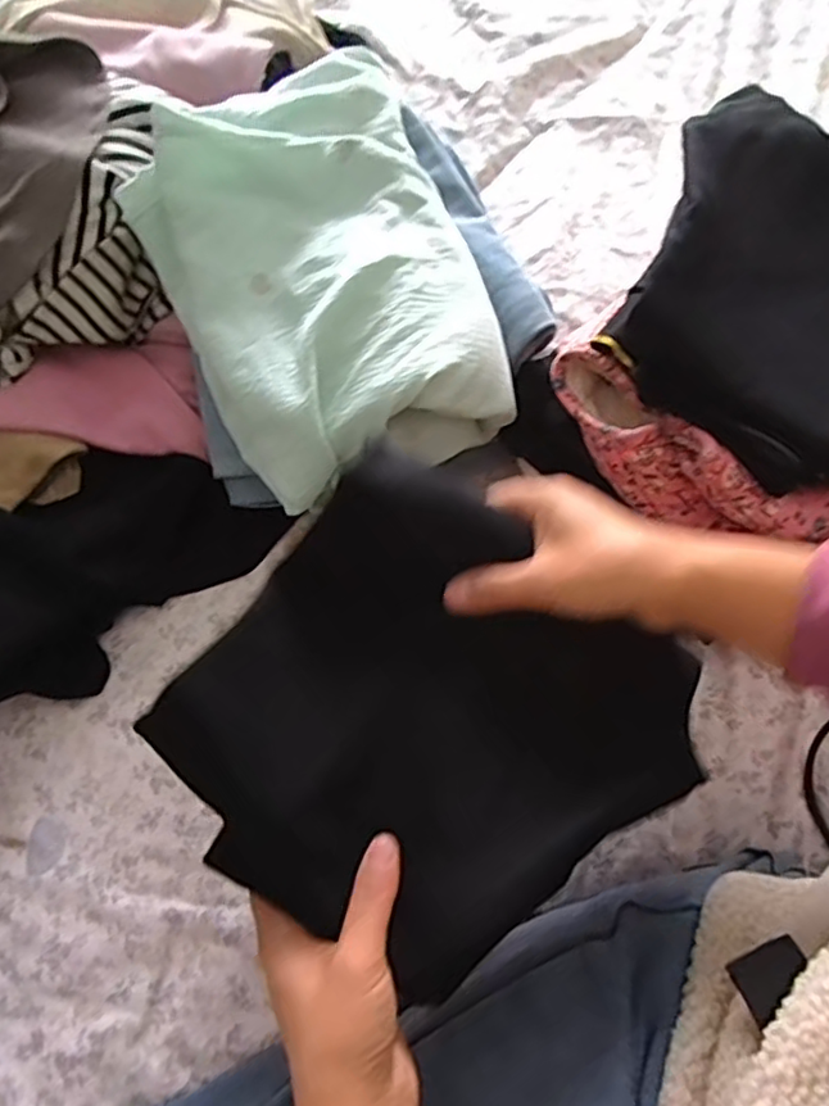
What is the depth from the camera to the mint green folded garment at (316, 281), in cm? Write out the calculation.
Edges: (261, 93), (434, 464)
Real span parallel to the image plane ≈ 28.0 cm
Span in pixels = sqrt((434 - 261)^2 + (464 - 93)^2) = 409 px
Focal length ≈ 730 px
Depth = focal length * real span / span in pixels = 730 * 28.0 / 409 = 50.0 cm
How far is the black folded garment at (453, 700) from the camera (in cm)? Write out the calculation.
Edges: (525, 524), (227, 879)
Real span parallel to the image plane ≈ 23.0 cm
Span in pixels = sqrt((525 - 227)^2 + (879 - 524)^2) = 463 px
Depth = focal length * real span / span in pixels = 730 * 23.0 / 463 = 36.3 cm
